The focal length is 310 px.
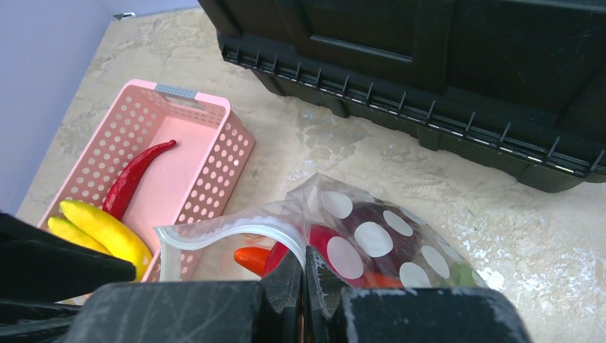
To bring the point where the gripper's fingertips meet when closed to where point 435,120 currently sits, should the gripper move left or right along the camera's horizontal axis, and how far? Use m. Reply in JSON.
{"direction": "right", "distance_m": 0.107}

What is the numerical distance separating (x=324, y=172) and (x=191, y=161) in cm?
21.2

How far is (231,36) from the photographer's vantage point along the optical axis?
1.128 ft

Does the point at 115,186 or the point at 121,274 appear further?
the point at 115,186

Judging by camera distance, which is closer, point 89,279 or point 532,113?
point 89,279

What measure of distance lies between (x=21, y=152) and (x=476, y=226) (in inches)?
30.31

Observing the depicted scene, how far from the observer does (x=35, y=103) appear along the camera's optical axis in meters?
0.596

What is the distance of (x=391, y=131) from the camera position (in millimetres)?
381

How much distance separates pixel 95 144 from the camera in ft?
1.440

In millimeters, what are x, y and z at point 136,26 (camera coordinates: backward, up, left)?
(-660, 321, 370)

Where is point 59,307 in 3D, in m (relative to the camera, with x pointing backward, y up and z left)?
(-0.149, -0.064, 0.121)

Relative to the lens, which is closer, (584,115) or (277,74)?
(584,115)

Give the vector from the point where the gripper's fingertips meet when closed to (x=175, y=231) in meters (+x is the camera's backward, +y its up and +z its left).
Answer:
(-0.037, 0.002, 0.076)

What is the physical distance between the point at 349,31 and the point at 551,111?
152mm

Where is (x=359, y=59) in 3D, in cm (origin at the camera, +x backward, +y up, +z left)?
(-25.9, 9.7, -4.3)

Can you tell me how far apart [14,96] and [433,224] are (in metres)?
0.744

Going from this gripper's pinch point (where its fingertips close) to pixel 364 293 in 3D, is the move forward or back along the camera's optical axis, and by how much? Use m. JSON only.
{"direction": "back", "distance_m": 0.112}

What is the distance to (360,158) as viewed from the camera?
1.258 ft

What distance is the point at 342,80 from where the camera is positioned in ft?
0.944

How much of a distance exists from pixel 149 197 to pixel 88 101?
1.009 ft

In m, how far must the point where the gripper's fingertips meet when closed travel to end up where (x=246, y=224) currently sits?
0.030

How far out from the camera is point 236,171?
0.418 m

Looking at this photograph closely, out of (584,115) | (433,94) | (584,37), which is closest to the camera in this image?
(584,37)

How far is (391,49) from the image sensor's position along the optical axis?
9.18 inches

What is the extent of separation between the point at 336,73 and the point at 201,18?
43.2 centimetres

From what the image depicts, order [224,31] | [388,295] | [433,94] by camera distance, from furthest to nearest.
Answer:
1. [224,31]
2. [433,94]
3. [388,295]

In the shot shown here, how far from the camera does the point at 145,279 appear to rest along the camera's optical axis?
1.070ft
